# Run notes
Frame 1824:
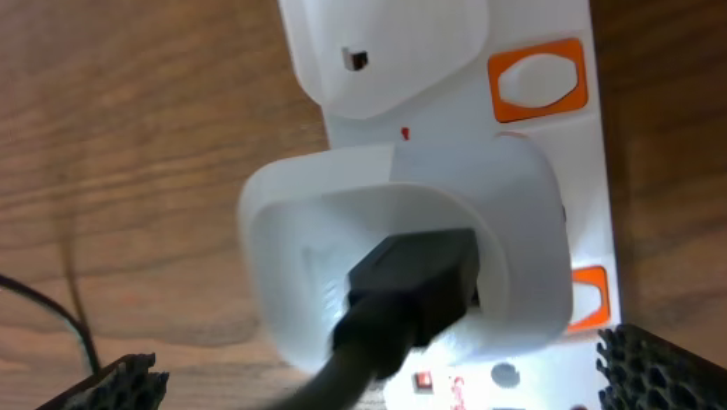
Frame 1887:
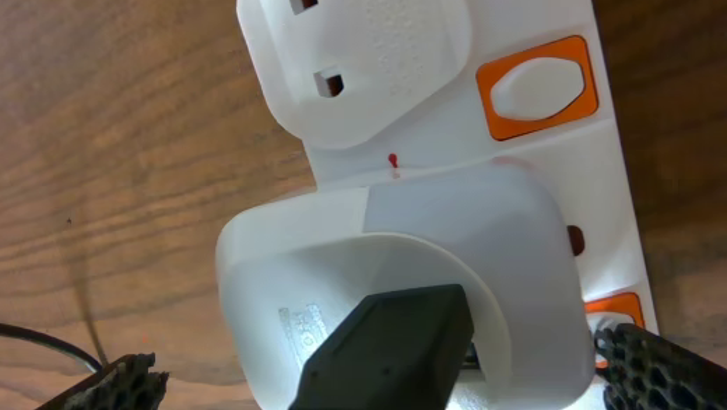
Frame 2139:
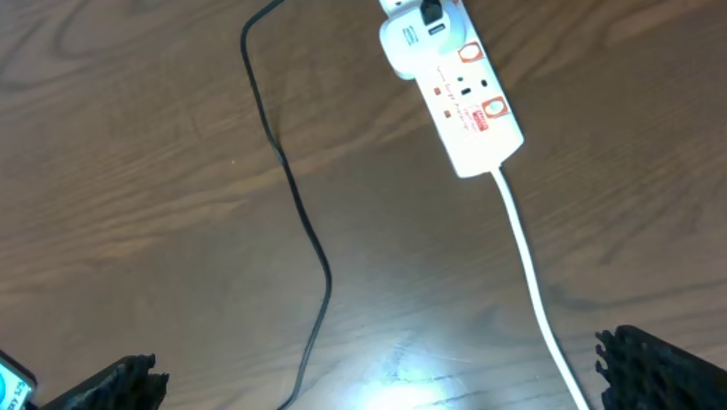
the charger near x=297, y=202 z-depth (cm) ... 45.4
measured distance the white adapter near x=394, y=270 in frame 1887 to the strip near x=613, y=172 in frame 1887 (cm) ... 5.3
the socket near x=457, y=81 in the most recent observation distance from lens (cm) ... 40.3
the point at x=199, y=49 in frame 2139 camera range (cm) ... 47.3
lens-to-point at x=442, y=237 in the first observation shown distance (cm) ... 7.6
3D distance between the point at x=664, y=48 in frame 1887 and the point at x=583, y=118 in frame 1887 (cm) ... 3.0
